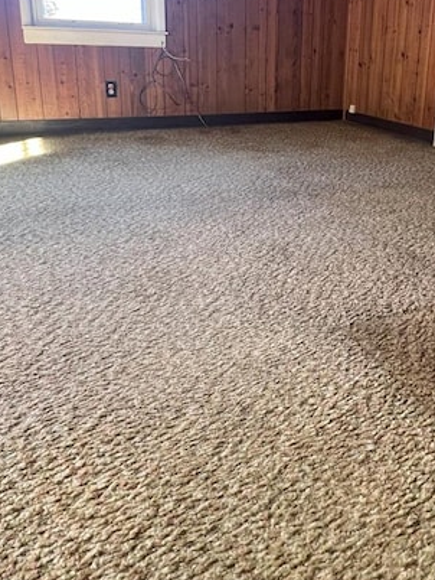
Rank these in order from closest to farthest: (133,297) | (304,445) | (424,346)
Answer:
(304,445) → (424,346) → (133,297)

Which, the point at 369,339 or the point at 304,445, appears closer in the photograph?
the point at 304,445

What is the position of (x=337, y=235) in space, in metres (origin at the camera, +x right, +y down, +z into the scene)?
(0.47, -0.22, 1.83)

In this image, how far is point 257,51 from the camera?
3.89 metres

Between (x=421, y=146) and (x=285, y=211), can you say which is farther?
(x=421, y=146)

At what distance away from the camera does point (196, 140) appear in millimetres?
3516

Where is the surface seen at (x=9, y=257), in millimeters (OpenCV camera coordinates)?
(-682, -136, 1702)

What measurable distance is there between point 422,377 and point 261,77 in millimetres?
3586

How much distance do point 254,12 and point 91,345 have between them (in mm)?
3580

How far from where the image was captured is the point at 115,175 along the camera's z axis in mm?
2619

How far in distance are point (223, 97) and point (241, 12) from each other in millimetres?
741

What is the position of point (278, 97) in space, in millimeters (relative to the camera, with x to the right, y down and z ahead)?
(572, -1806, 4169)

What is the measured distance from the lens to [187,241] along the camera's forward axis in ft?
5.90

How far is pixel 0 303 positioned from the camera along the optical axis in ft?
4.74

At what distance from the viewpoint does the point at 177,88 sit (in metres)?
3.84

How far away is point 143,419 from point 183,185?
161 cm

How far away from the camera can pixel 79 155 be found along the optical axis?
306 centimetres

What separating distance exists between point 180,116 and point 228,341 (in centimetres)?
316

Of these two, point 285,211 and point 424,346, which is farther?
point 285,211

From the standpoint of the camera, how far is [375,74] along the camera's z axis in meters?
3.92

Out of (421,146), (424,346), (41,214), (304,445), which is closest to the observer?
(304,445)

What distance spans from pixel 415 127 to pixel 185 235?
274 cm

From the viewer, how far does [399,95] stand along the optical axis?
371cm
